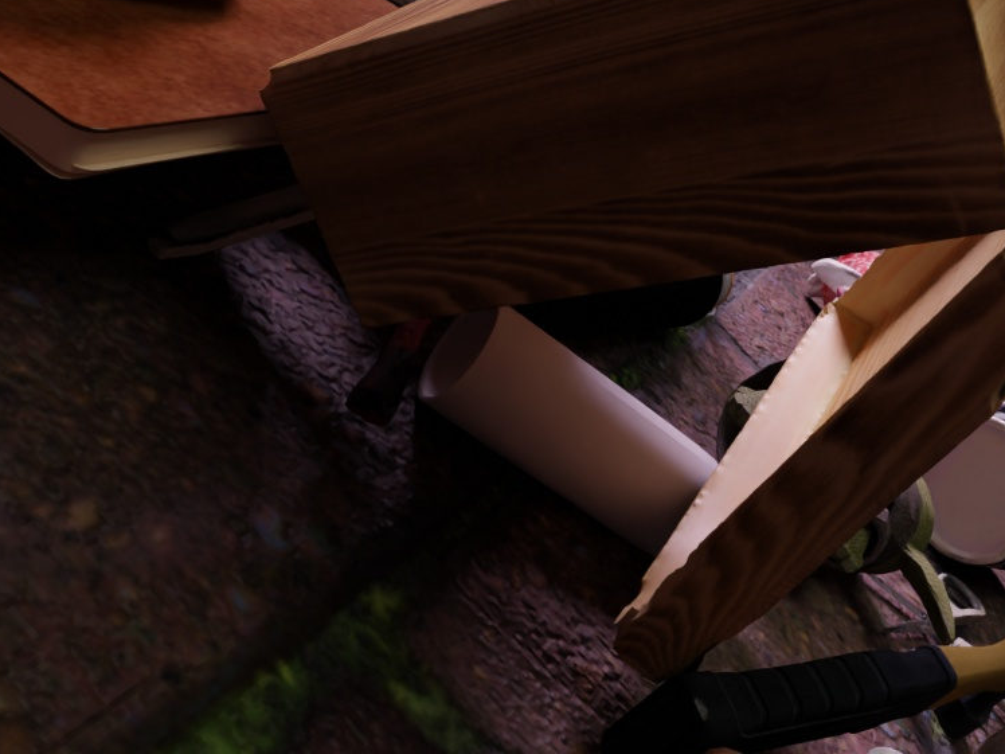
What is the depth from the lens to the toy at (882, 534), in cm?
68.5
